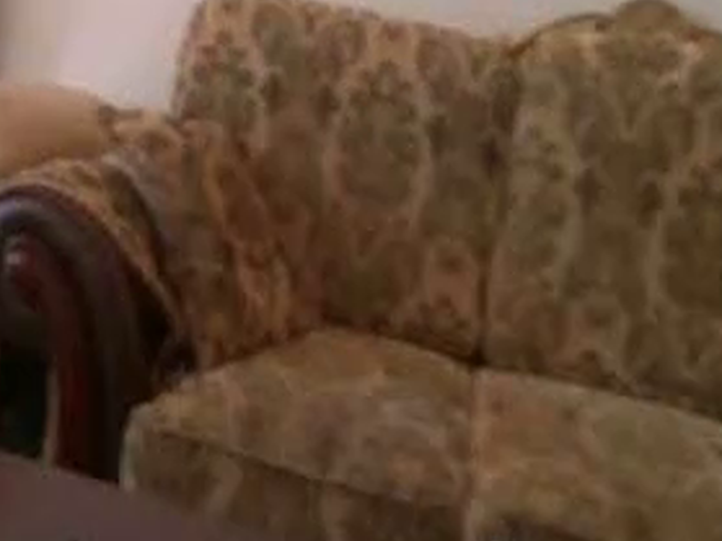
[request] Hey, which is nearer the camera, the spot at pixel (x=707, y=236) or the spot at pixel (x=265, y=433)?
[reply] the spot at pixel (x=265, y=433)
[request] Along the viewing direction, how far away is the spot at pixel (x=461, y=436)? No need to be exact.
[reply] about 5 ft
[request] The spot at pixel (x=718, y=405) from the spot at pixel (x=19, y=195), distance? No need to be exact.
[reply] about 4 ft
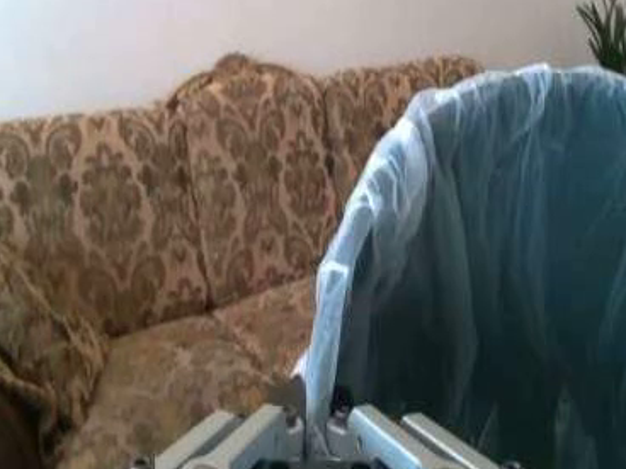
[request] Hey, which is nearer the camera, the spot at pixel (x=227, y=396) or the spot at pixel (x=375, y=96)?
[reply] the spot at pixel (x=227, y=396)
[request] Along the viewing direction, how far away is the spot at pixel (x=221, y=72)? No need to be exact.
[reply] about 6 ft
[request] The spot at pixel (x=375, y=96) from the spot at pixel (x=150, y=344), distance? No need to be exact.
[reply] about 4 ft
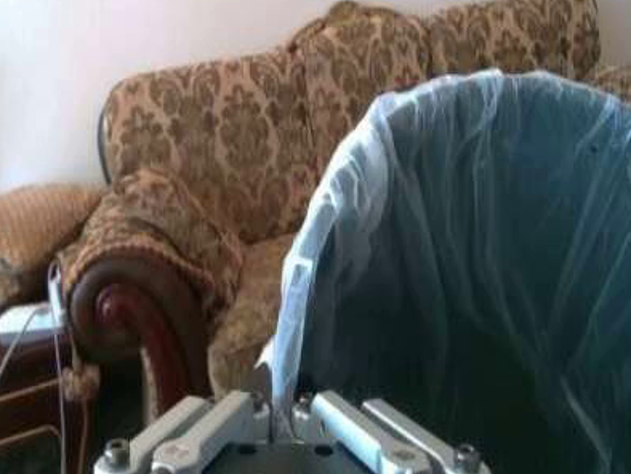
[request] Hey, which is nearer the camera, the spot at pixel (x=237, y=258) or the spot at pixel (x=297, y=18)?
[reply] the spot at pixel (x=237, y=258)
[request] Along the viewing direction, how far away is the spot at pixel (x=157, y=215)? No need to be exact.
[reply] about 5 ft
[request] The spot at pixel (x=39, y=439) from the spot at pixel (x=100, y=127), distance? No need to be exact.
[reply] about 3 ft
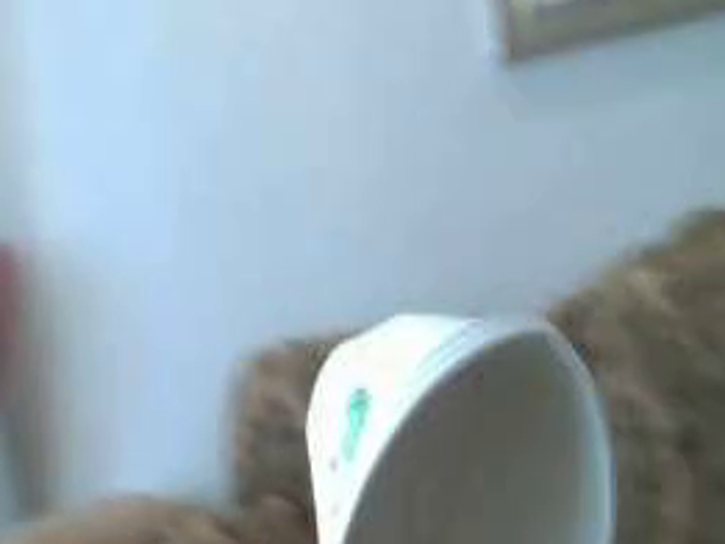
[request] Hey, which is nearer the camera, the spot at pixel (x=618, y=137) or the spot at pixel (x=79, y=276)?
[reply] the spot at pixel (x=618, y=137)
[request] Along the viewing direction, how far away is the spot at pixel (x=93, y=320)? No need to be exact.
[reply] about 8 ft
